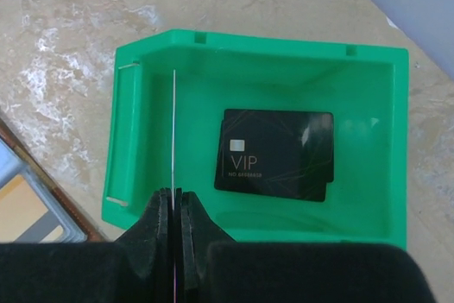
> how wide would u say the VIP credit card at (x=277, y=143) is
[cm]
About 8.8 centimetres
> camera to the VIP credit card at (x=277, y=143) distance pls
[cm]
About 28.7 centimetres
